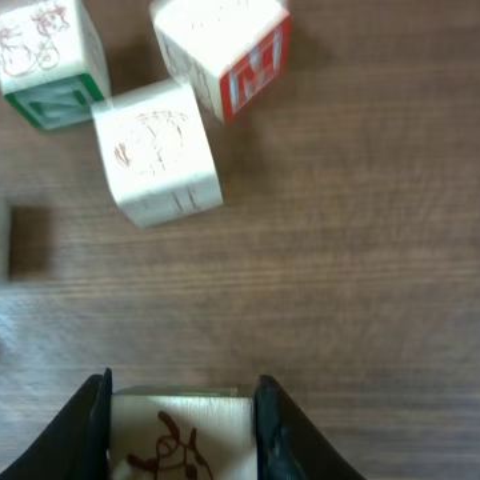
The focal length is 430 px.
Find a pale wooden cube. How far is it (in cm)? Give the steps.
Location: (154, 142)
Opposite edges: (105, 168), (205, 140)
Apparent span = sqrt((205 - 105)^2 + (168 - 140)^2) = 104 px
Physical span: about 3.0 cm
Distance = focal length * physical span / apparent span = 430 * 3.0 / 104 = 12.4 cm
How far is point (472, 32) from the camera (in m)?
0.149
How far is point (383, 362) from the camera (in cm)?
13.2
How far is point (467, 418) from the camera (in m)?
0.125
